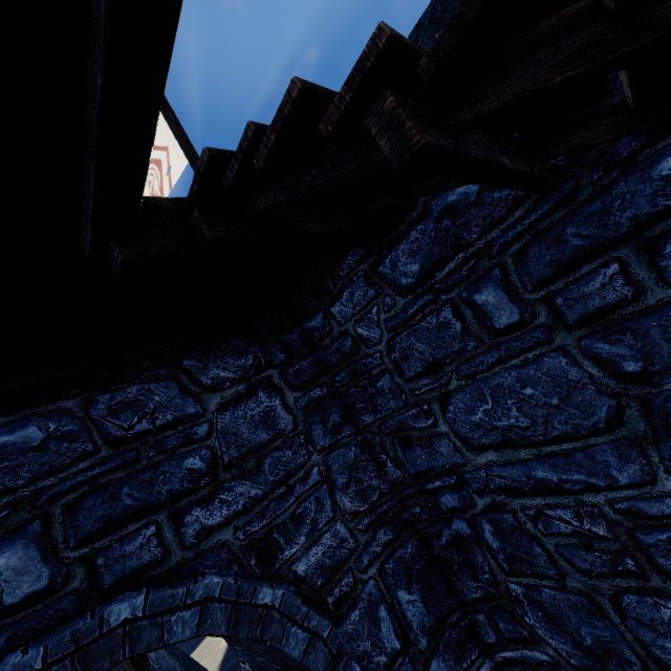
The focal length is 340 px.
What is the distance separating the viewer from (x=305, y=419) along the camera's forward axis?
3.50m

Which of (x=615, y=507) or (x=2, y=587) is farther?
(x=615, y=507)

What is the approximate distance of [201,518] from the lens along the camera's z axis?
8.46ft

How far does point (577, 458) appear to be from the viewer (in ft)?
7.89

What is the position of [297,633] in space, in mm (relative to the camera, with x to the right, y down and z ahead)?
(-284, 2211, 2486)

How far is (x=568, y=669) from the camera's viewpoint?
9.45 feet

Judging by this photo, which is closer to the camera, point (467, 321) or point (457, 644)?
point (467, 321)

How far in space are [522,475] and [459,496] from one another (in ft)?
2.27

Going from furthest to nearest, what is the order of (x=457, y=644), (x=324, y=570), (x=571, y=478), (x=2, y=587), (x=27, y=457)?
(x=457, y=644)
(x=324, y=570)
(x=571, y=478)
(x=27, y=457)
(x=2, y=587)

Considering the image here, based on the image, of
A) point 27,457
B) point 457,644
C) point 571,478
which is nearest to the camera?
point 27,457

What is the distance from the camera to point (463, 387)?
2846 millimetres

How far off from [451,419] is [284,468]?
1.59 metres

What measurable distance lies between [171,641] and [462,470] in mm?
2489

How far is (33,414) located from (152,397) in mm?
738

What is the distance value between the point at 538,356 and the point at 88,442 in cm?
328

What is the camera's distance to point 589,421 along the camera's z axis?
2291mm

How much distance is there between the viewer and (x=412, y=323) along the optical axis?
3.02m

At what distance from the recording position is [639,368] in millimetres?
2043

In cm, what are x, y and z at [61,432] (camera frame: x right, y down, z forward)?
(-192, 68, 235)

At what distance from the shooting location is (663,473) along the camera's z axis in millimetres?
2098

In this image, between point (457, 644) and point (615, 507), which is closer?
point (615, 507)

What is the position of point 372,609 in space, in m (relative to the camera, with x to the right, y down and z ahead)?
(0.33, 2.43, 2.97)

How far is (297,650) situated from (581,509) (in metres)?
2.32
